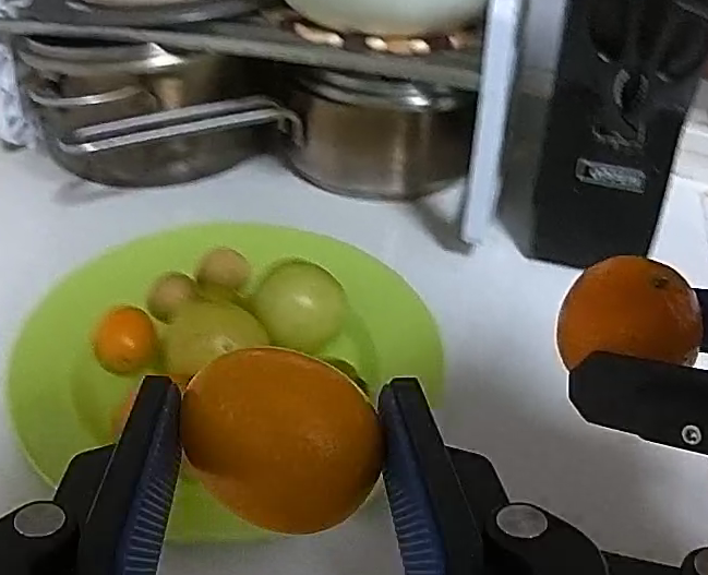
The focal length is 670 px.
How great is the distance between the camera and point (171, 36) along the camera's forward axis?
0.40 m

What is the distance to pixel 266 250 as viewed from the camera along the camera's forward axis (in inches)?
15.87

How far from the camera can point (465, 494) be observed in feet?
0.30

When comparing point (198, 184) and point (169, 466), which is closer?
point (169, 466)

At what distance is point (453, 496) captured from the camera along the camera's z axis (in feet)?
0.29

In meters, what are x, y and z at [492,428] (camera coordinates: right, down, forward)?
(0.069, 0.070, 0.324)

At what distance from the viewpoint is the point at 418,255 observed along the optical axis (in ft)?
1.42

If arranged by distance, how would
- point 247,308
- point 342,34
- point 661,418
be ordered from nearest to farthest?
point 661,418 → point 247,308 → point 342,34

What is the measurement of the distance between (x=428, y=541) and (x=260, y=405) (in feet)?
0.13

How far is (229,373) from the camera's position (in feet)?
0.38

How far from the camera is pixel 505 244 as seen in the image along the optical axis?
448 mm

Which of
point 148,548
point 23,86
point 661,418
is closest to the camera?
point 148,548

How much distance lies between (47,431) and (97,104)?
0.21 meters

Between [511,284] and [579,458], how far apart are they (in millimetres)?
136

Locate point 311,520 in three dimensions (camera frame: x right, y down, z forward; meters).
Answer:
(-0.007, 0.041, 0.113)

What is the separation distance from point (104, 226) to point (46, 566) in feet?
1.32

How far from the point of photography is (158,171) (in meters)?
0.47

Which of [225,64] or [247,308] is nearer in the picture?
[247,308]

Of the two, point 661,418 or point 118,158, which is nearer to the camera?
point 661,418

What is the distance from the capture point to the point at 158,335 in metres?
0.35

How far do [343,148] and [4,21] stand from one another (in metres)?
0.28

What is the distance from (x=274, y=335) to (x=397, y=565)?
12.5cm

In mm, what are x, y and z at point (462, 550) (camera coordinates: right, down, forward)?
(14, 33, 80)
